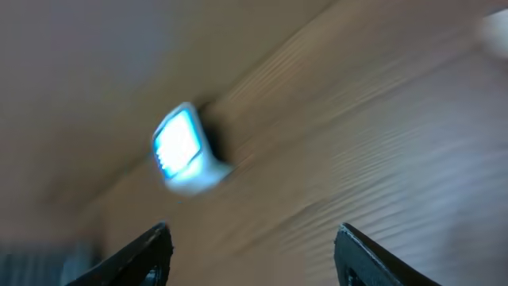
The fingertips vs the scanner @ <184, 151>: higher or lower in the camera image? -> Lower
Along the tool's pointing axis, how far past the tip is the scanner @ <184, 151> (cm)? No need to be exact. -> 30 centimeters
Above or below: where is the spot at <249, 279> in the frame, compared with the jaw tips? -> Below
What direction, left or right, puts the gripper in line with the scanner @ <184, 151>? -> Left
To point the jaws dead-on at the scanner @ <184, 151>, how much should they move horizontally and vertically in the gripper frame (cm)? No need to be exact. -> Left by 11 centimeters, down by 12 centimeters
